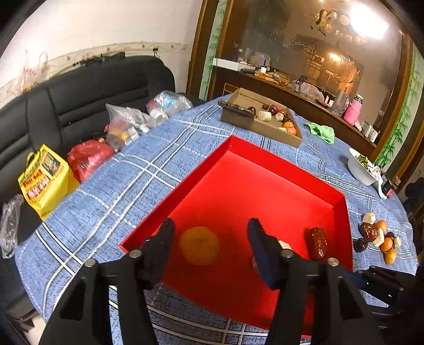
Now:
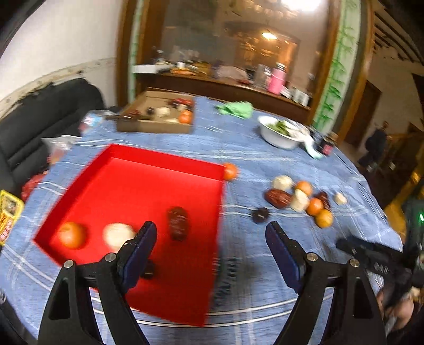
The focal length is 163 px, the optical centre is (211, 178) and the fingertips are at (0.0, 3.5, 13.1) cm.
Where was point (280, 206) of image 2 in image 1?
[370, 239]
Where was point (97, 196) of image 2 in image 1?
[215, 193]
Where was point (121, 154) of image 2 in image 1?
[240, 149]
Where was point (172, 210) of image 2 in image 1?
[312, 231]
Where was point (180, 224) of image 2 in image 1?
[322, 247]
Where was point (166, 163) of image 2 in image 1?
[290, 174]
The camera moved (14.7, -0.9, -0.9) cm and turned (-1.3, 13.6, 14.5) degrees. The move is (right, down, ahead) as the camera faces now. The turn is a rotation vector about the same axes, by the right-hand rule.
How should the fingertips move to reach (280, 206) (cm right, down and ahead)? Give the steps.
In image 1: (370, 239)
Lens distortion: too large to triangulate
Estimated depth ≈ 25.3 cm
Right of the camera ≈ 11.6 cm
Down from the camera ≈ 4.6 cm
From the fingertips = (right, down, depth) − fingertips = (11.6, 4.6, 25.3) − (0.0, 3.5, 13.1) = (11.6, 1.1, 12.2) cm
Between the fingers? no
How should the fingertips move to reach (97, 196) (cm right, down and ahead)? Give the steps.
In image 1: (215, 193)
Lens distortion: too large to triangulate
Estimated depth ≈ 21.5 cm
Right of the camera ≈ -18.3 cm
Down from the camera ≈ 2.8 cm
From the fingertips = (right, down, depth) − fingertips = (-18.3, 2.8, 21.5) − (0.0, 3.5, 13.1) = (-18.3, -0.7, 8.4) cm
Between the fingers? no
